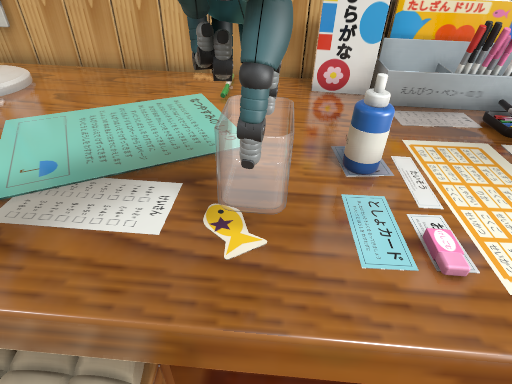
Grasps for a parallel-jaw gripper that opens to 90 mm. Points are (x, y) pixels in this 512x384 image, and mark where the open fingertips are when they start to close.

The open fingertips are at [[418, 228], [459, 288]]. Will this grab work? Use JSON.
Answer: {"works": true}

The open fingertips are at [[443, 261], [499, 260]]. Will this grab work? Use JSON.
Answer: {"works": false, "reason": "finger_hits_object"}

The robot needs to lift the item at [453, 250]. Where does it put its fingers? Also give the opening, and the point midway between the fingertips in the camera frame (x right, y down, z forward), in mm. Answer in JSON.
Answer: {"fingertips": [[418, 252], [470, 256]], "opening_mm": 45, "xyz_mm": [168, 56, 286]}

